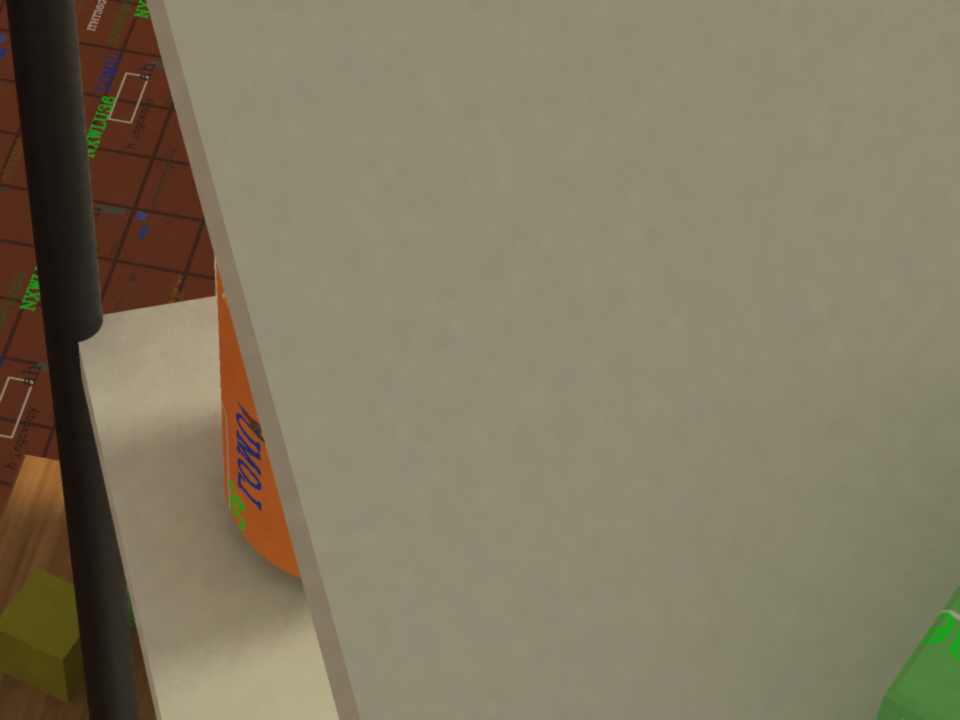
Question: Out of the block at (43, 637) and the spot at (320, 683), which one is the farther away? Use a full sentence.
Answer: Between the block at (43, 637) and the spot at (320, 683), the object deeper in the scene is the block at (43, 637).

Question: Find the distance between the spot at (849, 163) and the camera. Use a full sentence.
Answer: The depth of the spot at (849, 163) is 356 mm.

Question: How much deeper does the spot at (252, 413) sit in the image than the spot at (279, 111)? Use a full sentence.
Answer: Depth-wise, the spot at (252, 413) exceeds the spot at (279, 111) by 256 mm.

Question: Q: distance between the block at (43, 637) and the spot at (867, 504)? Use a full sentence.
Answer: In the real scene, the block at (43, 637) and the spot at (867, 504) are separated by 680 mm, point to point.

